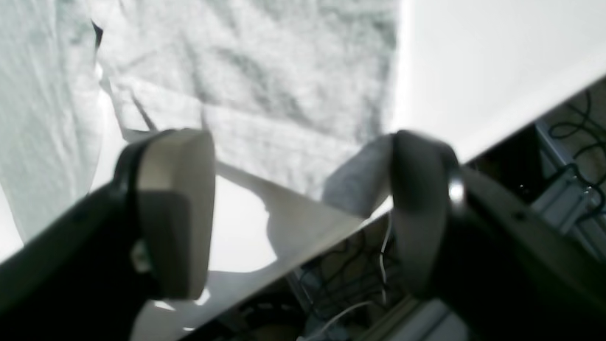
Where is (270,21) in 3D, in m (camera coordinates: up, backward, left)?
(0.054, -0.147, 0.012)

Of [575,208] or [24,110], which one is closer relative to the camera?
[24,110]

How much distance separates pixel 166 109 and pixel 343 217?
0.108 m

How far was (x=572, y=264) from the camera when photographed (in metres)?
0.061

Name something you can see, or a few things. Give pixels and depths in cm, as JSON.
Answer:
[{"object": "sleeve", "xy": [354, 185], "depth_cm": 13.6}]

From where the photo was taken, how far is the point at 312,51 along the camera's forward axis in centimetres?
13.8

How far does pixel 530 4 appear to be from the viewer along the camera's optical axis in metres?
0.096

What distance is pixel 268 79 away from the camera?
0.499 ft

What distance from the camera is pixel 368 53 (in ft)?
0.409

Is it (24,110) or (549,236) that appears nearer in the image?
(549,236)

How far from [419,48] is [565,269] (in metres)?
0.073

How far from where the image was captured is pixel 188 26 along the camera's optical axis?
0.178m

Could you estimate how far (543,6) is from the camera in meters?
0.095

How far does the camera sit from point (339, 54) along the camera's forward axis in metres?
0.131

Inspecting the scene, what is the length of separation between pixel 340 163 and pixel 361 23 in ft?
0.147

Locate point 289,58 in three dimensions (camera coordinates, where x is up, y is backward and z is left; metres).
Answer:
(0.040, -0.144, 0.005)

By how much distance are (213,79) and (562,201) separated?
2.356ft

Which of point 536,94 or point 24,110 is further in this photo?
point 24,110
